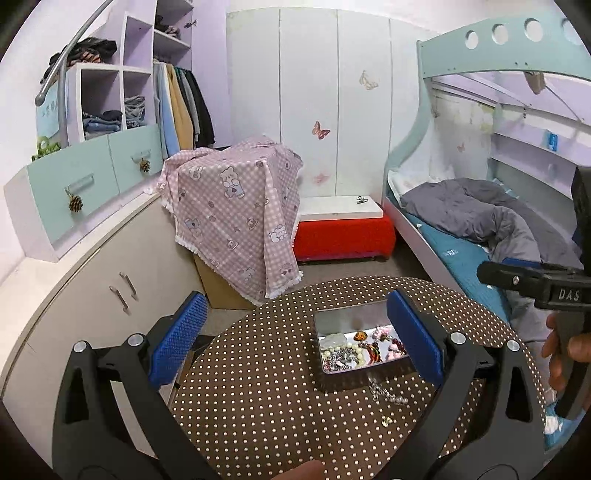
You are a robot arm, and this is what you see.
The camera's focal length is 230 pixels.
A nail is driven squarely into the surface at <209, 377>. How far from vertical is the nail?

0 deg.

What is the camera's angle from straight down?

58 deg.

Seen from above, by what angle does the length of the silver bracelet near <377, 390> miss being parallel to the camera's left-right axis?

39 deg.

